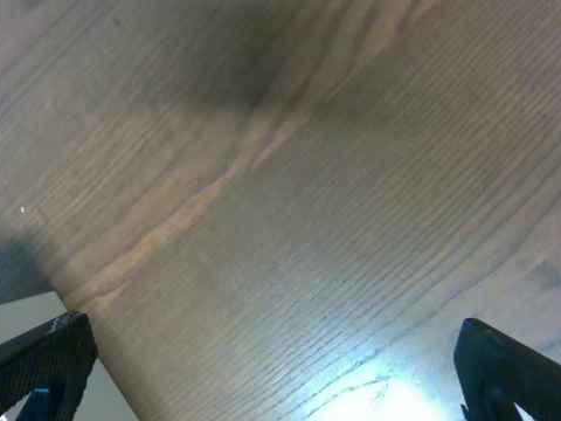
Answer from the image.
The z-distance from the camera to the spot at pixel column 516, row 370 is 0.072 m.
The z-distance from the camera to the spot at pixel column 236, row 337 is 0.293 m.
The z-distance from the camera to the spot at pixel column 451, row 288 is 0.267 m.
